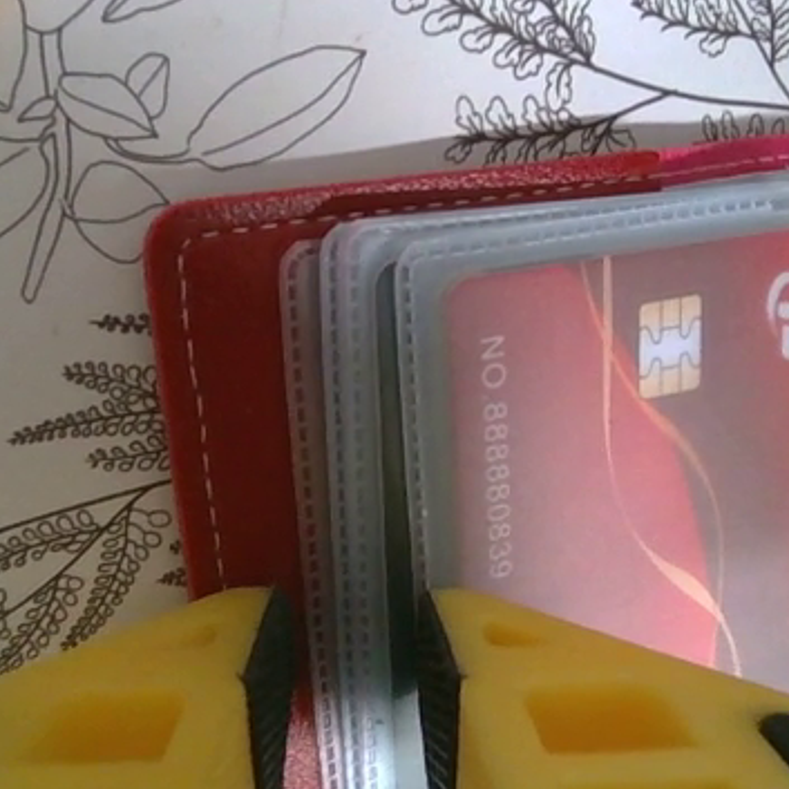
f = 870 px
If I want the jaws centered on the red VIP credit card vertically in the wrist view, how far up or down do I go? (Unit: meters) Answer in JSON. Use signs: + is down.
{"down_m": -0.020}
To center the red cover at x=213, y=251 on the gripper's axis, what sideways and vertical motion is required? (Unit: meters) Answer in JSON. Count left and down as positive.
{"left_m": 0.014, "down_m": -0.040}
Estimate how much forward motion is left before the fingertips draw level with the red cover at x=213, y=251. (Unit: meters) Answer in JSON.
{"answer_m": 0.009}
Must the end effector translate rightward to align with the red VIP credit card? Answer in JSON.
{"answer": true}
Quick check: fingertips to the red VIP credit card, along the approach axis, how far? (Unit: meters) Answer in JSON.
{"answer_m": 0.015}
